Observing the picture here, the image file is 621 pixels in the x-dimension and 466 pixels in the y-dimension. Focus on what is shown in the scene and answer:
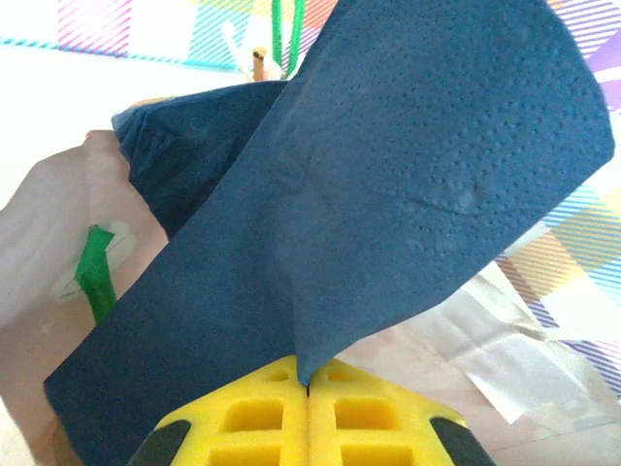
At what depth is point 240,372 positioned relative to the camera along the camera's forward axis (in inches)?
4.97

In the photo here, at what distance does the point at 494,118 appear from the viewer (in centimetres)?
6.4

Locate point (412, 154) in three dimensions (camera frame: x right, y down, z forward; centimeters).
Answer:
(2.0, -1.5, 7.1)

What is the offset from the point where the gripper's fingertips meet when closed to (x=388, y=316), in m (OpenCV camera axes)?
(0.016, -0.019, -0.017)

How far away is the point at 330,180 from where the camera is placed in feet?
0.271

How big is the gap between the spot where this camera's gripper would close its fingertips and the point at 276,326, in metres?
0.024

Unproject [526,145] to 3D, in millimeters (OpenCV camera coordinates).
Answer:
(37, -15, 63)

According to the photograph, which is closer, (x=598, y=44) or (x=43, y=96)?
(x=43, y=96)

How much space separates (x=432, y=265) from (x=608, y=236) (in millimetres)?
669

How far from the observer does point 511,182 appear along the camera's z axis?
6.5 centimetres

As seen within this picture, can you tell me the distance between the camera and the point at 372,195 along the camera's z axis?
0.246 ft

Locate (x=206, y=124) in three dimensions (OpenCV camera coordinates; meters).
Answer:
(-0.035, -0.038, 0.133)

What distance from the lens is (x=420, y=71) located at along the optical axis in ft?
0.231

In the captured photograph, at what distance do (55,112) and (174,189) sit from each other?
388 mm

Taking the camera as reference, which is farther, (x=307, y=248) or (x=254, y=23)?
(x=254, y=23)

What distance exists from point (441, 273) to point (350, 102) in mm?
39

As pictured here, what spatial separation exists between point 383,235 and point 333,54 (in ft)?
0.138

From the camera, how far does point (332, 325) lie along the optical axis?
78 mm

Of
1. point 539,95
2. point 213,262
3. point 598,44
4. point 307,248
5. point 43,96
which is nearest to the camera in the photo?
point 539,95

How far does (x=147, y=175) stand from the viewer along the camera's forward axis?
0.144m

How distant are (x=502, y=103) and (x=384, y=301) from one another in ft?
0.134

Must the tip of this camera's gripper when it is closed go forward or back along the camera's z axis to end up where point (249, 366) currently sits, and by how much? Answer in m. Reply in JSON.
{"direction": "forward", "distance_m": 0.031}

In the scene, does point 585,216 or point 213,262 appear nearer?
point 213,262

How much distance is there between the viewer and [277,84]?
119 mm

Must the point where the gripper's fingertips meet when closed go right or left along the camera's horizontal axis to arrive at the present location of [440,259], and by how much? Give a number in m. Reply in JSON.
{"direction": "right", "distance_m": 0.024}

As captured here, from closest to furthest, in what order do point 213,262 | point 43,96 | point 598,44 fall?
point 213,262
point 43,96
point 598,44

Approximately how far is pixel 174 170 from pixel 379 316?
101 mm
